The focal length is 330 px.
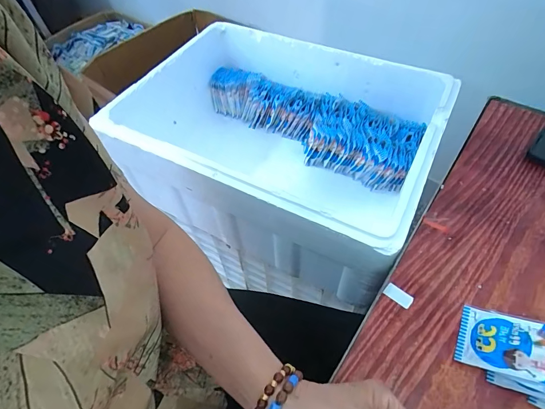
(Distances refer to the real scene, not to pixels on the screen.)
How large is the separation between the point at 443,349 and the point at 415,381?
0.05 m

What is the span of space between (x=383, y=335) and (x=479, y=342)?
98mm

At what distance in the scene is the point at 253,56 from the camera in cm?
79.3

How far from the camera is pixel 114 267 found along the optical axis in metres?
0.24

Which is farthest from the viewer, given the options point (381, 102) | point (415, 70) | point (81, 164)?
point (381, 102)

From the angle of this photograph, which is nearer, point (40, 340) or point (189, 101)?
point (40, 340)

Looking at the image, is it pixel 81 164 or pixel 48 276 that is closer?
pixel 48 276

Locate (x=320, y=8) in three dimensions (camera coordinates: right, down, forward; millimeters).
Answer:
(113, -461, 771)

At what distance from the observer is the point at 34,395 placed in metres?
0.19

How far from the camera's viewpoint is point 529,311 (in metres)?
0.39

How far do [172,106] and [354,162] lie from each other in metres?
0.43

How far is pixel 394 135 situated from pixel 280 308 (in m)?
0.42

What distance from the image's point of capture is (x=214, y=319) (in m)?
0.30

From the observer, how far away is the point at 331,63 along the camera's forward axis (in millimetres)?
716

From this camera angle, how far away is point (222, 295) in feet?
1.10

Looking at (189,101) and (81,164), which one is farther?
(189,101)

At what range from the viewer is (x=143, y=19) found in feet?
5.22

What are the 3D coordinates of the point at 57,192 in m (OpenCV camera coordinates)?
(-0.136, -0.008, 0.212)

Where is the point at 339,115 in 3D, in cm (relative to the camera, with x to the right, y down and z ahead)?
(15.2, -20.4, 75.5)

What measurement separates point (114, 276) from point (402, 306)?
1.051ft

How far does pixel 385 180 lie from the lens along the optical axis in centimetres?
70.9

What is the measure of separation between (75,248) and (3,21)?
0.13 meters

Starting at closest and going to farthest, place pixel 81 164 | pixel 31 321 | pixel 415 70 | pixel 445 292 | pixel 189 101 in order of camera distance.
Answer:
pixel 31 321
pixel 81 164
pixel 445 292
pixel 415 70
pixel 189 101
